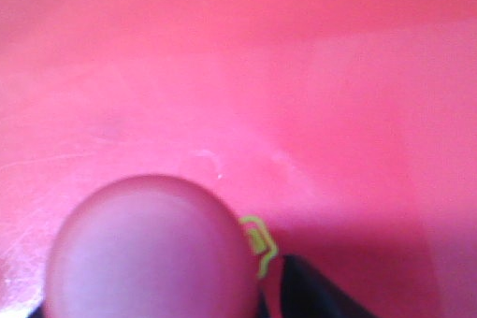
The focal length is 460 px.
Q: How far is the red button from the end of the gripper fingers? Report lengths in cm. Number only.
A: 4.5
